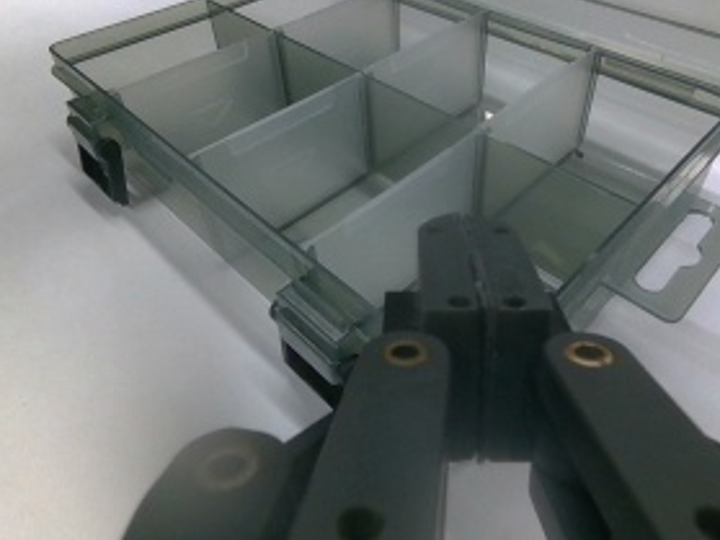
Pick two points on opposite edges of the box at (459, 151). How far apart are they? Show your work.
Real size ~ 19.7 cm
Edge pixels: (81, 151), (718, 151)
Size in pixels = 718 - 81 = 637 px
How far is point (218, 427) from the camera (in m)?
0.135
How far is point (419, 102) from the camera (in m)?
0.168
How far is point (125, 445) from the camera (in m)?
0.133
